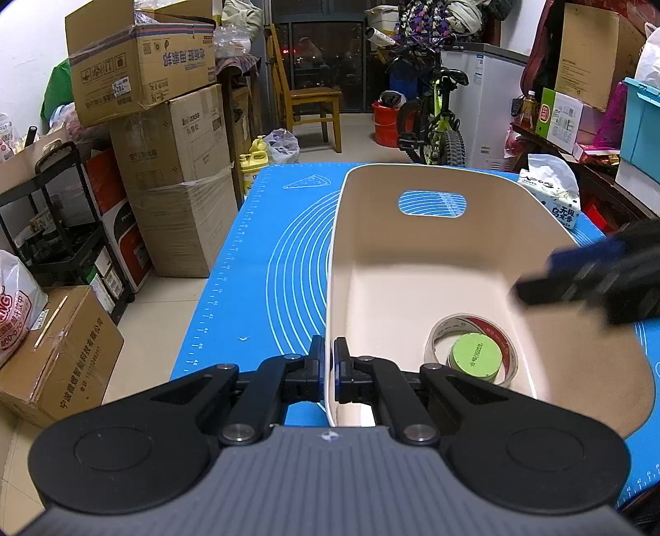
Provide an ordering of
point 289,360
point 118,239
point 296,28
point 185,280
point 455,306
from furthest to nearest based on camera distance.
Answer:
point 296,28 → point 185,280 → point 118,239 → point 455,306 → point 289,360

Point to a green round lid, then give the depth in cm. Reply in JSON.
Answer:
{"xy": [476, 356], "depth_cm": 22.7}

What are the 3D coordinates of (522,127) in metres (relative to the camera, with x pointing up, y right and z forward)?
(0.624, 0.840, 1.054)

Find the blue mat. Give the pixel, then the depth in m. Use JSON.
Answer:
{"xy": [268, 268], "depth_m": 0.356}

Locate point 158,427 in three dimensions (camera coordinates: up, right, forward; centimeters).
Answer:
(-3.5, -3.9, 5.4)

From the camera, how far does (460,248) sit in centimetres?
34.3

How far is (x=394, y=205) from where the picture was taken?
322mm

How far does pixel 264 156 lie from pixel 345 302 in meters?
1.291

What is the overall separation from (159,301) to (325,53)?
8.942ft

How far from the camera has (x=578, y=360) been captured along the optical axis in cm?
17.3

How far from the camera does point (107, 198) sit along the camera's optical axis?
29.66 inches

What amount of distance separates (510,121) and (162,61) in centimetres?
146.8

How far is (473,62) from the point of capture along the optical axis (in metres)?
1.127

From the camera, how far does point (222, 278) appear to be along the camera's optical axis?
1.131 feet

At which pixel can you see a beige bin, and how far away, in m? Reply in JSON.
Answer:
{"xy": [412, 256], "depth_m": 0.351}

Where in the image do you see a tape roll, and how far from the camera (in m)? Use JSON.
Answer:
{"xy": [470, 325], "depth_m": 0.262}

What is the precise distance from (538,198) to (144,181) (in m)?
0.993

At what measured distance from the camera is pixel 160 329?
0.832 metres

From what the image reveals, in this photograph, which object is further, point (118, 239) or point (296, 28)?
point (296, 28)

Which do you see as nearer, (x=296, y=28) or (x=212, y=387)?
(x=212, y=387)

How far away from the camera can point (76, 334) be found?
0.565 metres
